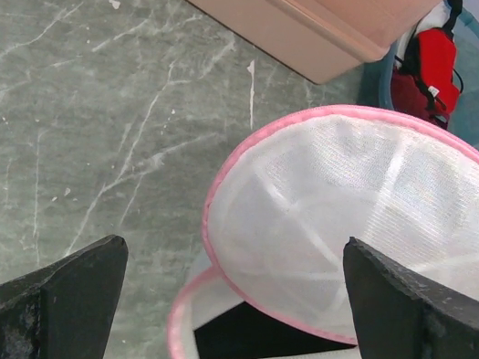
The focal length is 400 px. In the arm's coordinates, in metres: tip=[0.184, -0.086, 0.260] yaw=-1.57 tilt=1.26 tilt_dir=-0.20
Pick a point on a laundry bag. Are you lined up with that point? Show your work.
Laundry bag: pixel (346, 171)
Where the gripper would land if lowered straight down: (93, 289)
Offset right in the image ≈ 0.049 m
Offset up in the image ≈ 0.036 m
Image right, in the arm's axes = (cos(yaw), sin(yaw)) = (cos(-1.57), sin(-1.57)) = (0.001, -1.000)
Image up, in the arm's axes = (-sin(yaw), cos(yaw)) = (1.000, 0.001)
Move = offset right × image right + offset up × image up = 0.049 × (0.001, -1.000) + 0.036 × (1.000, 0.001) = (0.036, -0.049) m
Goal = tip + move = (0.184, -0.086) + (0.036, -0.049) = (0.220, -0.135) m
Distance to move = √(0.036² + (-0.049)²) = 0.061 m
Lined up (within 0.02 m)? 0.061 ≥ 0.02, so no
